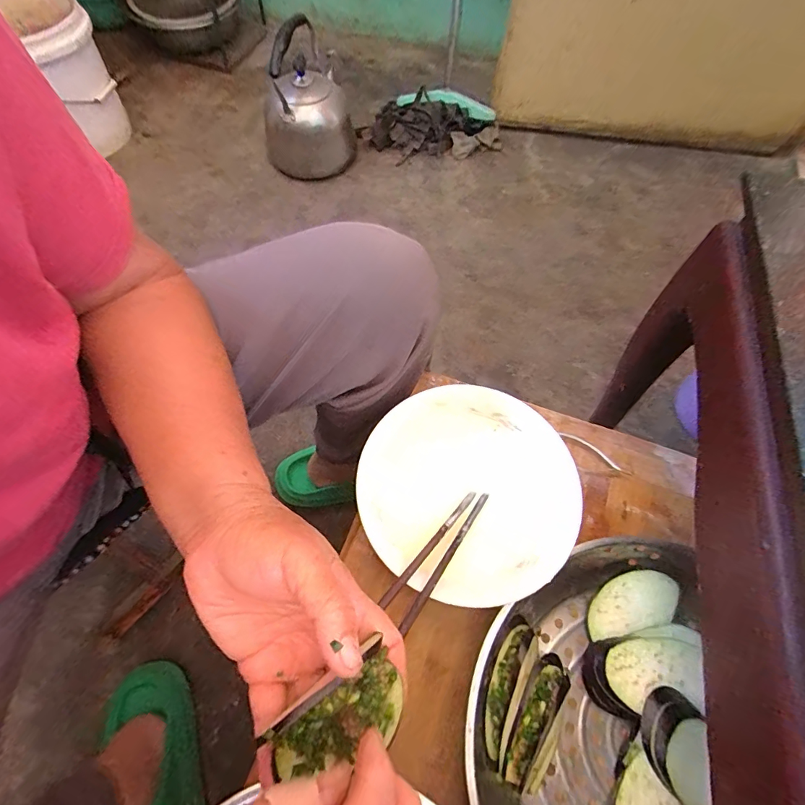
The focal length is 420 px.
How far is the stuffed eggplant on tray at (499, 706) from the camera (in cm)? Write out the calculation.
Opposite edges: (527, 624), (487, 756)
True size: about 11.0 cm
Apparent size = sqrt((527 - 487)^2 + (756 - 624)^2) = 138 px
Depth = focal length * true size / apparent size = 420 * 11.0 / 138 = 33.5 cm
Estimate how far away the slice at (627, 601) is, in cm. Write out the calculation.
Opposite edges: (586, 615), (680, 589)
True size: about 8.7 cm
Apparent size = sqrt((680 - 586)^2 + (615 - 589)^2) = 98 px
Depth = focal length * true size / apparent size = 420 * 8.7 / 98 = 37.3 cm
